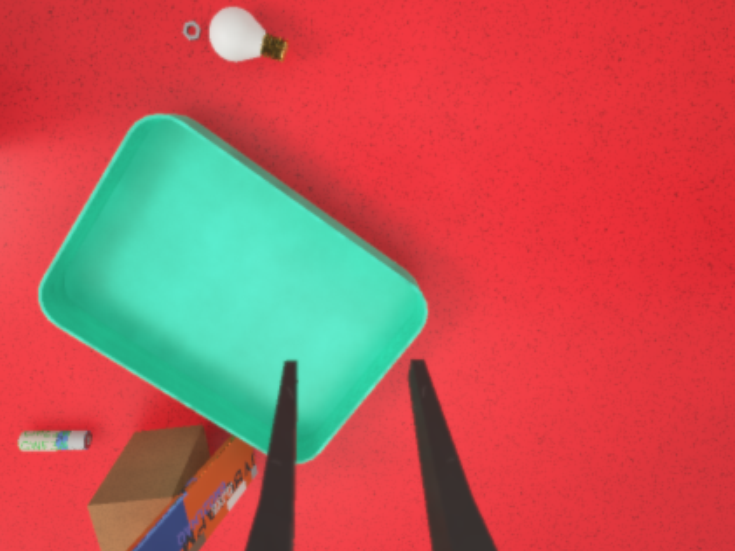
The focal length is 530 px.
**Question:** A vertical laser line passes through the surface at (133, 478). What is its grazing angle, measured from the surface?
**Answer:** 0°

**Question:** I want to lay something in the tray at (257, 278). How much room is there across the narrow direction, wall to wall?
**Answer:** 156mm

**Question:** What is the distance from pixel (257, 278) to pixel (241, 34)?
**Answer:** 155mm

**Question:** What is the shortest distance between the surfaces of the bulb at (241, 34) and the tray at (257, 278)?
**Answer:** 43mm

